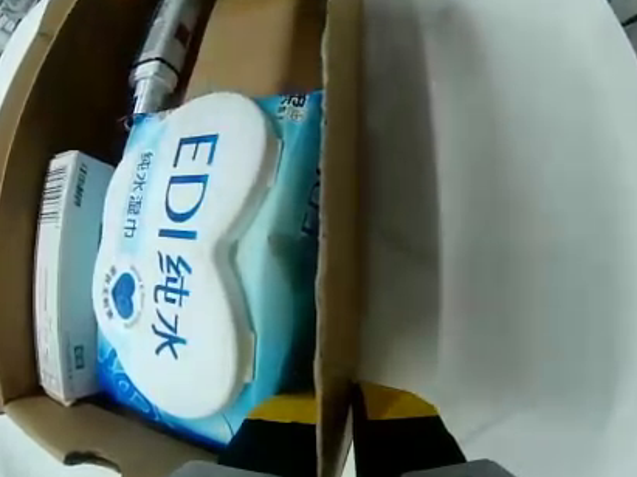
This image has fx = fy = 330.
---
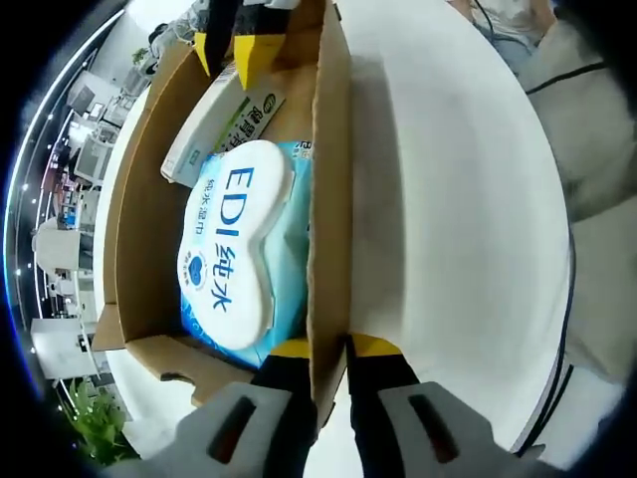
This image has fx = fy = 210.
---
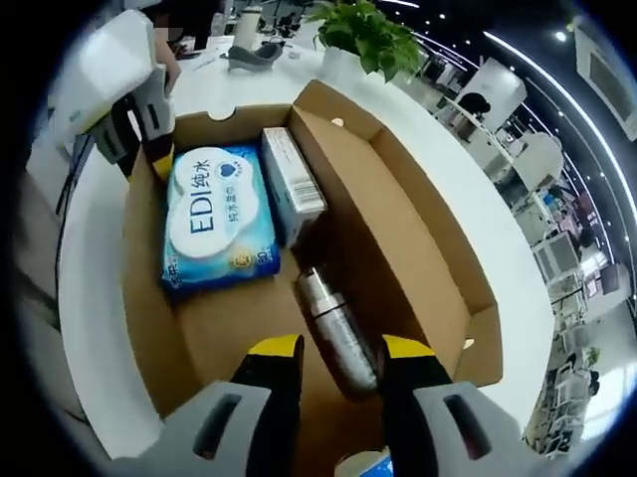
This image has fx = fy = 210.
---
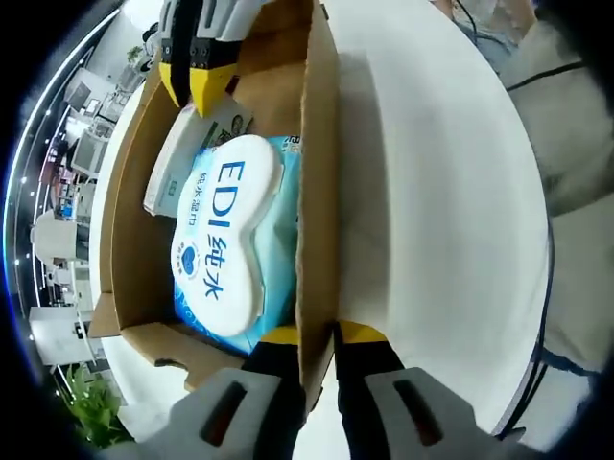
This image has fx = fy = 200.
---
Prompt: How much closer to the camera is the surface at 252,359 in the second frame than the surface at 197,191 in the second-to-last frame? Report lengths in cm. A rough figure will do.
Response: 4 cm

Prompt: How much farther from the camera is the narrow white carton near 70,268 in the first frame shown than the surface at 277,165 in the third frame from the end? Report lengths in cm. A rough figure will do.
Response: 2 cm

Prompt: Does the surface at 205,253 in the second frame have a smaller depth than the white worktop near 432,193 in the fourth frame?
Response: Yes

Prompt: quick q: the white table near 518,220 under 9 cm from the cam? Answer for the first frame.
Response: No

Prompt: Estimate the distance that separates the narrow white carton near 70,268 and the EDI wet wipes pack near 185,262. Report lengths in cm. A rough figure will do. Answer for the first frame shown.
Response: About 7 cm

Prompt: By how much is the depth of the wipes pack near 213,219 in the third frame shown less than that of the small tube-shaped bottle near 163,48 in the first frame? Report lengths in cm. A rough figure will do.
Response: 3 cm

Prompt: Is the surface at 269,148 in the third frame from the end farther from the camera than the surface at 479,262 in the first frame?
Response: No

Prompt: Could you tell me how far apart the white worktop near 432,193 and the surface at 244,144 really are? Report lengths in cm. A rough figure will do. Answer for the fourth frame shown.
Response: About 12 cm

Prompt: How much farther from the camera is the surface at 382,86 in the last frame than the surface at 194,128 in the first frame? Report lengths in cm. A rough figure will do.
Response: 4 cm

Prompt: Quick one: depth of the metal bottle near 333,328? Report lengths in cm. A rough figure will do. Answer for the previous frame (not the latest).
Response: About 16 cm

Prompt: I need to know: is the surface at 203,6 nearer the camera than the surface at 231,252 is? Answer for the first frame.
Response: No

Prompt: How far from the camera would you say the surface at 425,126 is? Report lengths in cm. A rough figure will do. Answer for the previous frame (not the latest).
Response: About 62 cm

